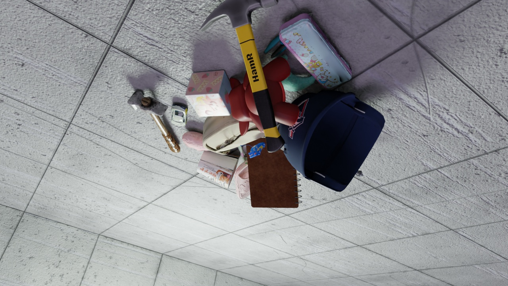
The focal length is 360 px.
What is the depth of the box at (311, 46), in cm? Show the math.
Edges: (289, 20), (339, 84)
True span across the line of sight ≈ 17.8 cm
Span in the image = sqrt((339 - 289)^2 + (84 - 20)^2) = 81 px
Distance from the camera = focal length * true span / span in the image = 360 * 17.8 / 81 = 79.1 cm
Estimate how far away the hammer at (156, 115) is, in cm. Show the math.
Edges: (130, 96), (179, 151)
True span across the line of sight ≈ 23.3 cm
Span in the image = sqrt((179 - 130)^2 + (151 - 96)^2) = 74 px
Distance from the camera = focal length * true span / span in the image = 360 * 23.3 / 74 = 113.4 cm
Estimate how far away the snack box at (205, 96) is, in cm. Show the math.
Edges: (208, 71), (208, 116)
True span across the line of sight ≈ 11.9 cm
Span in the image = 116 - 71 = 45 px
Distance from the camera = focal length * true span / span in the image = 360 * 11.9 / 45 = 95.2 cm
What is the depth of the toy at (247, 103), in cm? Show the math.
Edges: (276, 57), (291, 125)
True span across the line of sight ≈ 16.5 cm
Span in the image = sqrt((291 - 276)^2 + (125 - 57)^2) = 70 px
Distance from the camera = focal length * true span / span in the image = 360 * 16.5 / 70 = 84.9 cm
